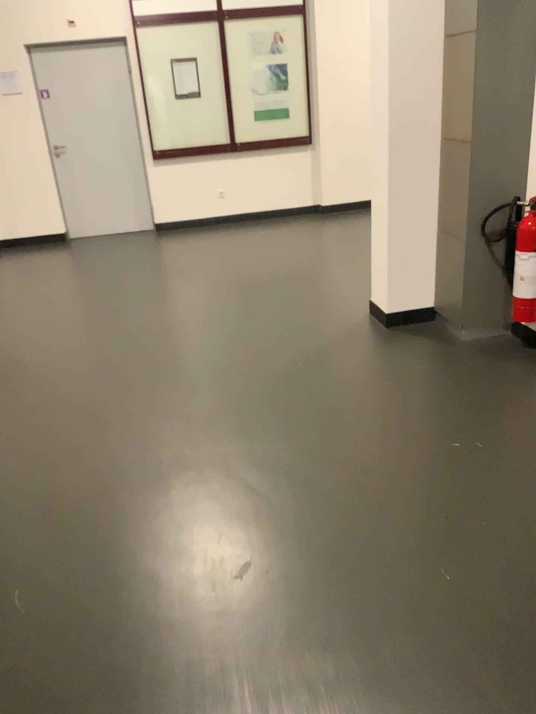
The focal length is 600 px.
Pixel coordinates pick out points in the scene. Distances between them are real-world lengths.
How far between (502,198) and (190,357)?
6.29 ft

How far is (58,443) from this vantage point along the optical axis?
9.04 ft

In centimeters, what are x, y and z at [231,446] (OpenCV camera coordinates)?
(-15, 43, 261)

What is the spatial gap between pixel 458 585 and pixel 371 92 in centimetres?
275

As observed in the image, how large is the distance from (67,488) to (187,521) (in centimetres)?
58

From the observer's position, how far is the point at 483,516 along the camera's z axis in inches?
81.2

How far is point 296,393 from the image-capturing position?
299 centimetres

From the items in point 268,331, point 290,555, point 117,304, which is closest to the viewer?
point 290,555

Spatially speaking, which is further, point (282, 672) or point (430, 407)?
point (430, 407)

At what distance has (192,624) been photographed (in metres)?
1.74

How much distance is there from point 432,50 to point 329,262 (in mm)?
2099

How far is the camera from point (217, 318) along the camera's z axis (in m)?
4.03

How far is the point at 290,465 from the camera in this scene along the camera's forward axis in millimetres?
2447

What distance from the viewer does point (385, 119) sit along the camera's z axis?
3365 mm

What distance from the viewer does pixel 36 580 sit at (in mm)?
1955

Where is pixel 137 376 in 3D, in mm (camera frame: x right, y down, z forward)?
(-724, 152, 3328)

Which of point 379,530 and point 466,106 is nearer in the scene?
point 379,530

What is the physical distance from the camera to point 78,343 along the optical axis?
3.90m

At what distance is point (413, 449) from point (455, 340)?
1.16m

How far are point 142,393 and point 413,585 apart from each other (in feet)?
5.87

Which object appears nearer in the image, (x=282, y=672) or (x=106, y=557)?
(x=282, y=672)

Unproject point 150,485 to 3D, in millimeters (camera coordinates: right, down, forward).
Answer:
(-465, 546, 2395)

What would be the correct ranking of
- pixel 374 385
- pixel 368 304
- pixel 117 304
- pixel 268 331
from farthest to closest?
pixel 117 304 → pixel 368 304 → pixel 268 331 → pixel 374 385
